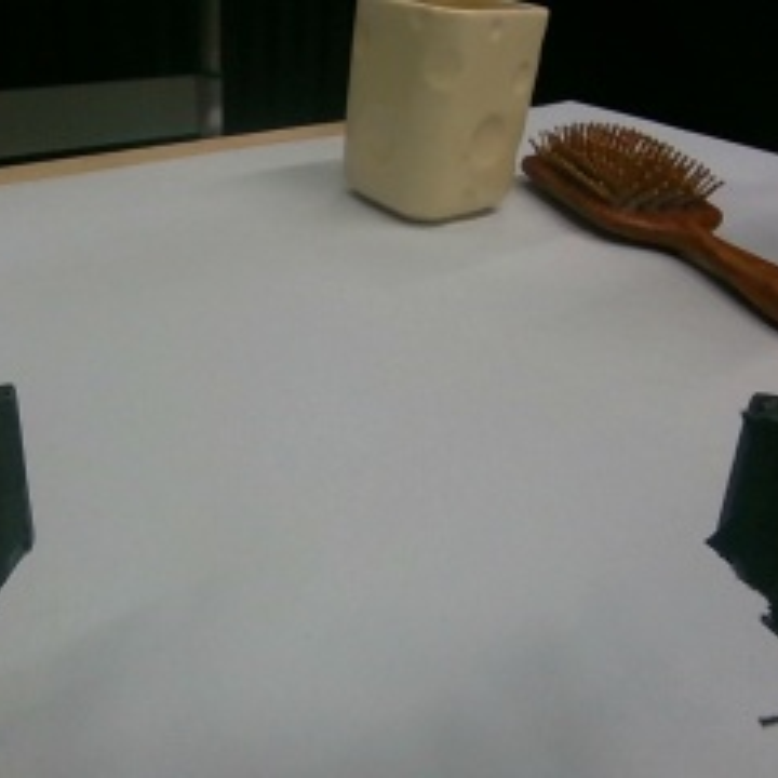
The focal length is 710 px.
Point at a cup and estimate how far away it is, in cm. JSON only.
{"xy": [442, 53], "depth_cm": 34.8}
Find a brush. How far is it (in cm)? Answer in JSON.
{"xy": [633, 186], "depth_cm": 40.1}
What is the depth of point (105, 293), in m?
0.317
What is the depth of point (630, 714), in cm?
16.1
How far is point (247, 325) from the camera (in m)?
0.299
